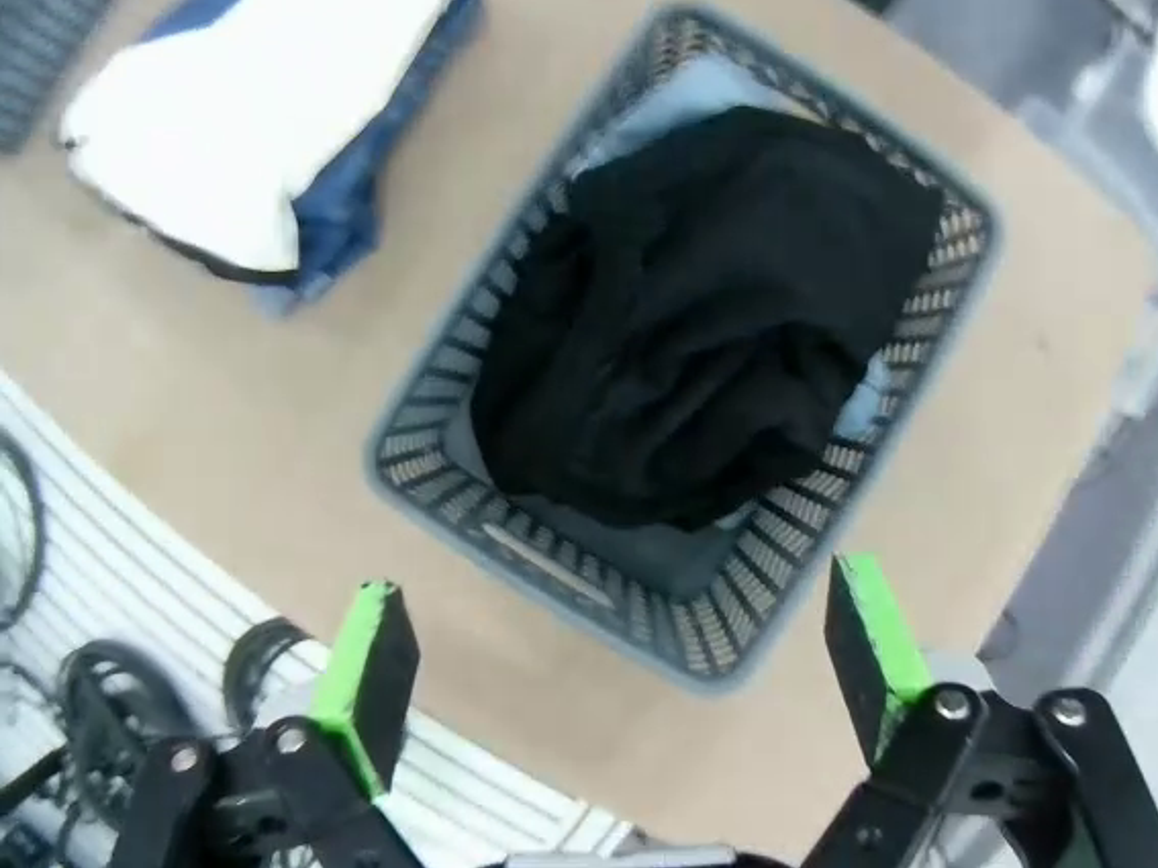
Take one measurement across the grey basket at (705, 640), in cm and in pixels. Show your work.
True size ~ 22.0 cm
Opposite edges: (508, 227), (873, 468)
Size in pixels = sqrt((873 - 508)**2 + (468 - 227)**2) = 437 px
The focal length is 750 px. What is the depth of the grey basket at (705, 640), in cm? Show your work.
Distance = focal length * true size / size in pixels = 750 * 22.0 / 437 = 37.8 cm
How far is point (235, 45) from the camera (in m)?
0.393
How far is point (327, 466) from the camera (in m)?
0.463
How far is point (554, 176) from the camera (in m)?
0.361
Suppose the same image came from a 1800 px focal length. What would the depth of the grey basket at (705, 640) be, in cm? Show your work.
Distance = focal length * true size / size in pixels = 1800 * 22.0 / 437 = 90.6 cm
